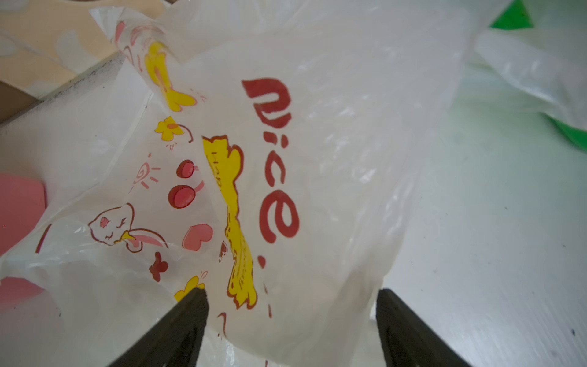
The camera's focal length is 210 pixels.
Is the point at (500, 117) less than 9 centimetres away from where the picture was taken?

no

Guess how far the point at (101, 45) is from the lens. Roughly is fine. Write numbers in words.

twenty-nine centimetres

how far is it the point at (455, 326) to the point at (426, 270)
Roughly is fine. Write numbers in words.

four centimetres

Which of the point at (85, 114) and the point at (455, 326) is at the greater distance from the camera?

the point at (85, 114)

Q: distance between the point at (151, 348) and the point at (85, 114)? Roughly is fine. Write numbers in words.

thirty-five centimetres

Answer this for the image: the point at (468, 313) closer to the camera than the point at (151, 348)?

no

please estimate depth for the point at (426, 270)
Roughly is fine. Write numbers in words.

seventeen centimetres

